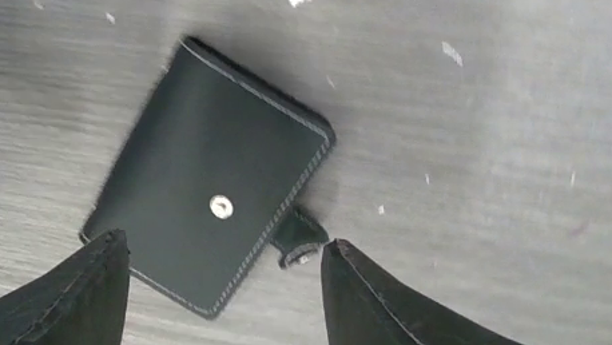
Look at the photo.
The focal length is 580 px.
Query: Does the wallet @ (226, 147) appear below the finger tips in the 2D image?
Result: no
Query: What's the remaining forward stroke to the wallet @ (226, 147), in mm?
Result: 84
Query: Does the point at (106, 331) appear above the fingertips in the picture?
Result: no
